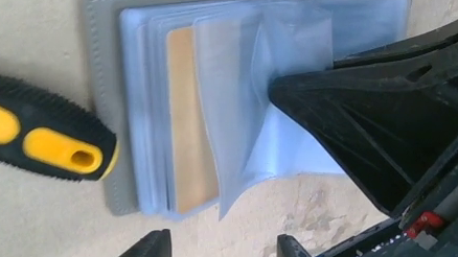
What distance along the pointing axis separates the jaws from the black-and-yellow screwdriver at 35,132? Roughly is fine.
The black-and-yellow screwdriver at 35,132 is 3 centimetres ahead.

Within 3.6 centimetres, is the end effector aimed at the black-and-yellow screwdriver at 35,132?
no

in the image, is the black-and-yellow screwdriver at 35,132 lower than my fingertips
No.

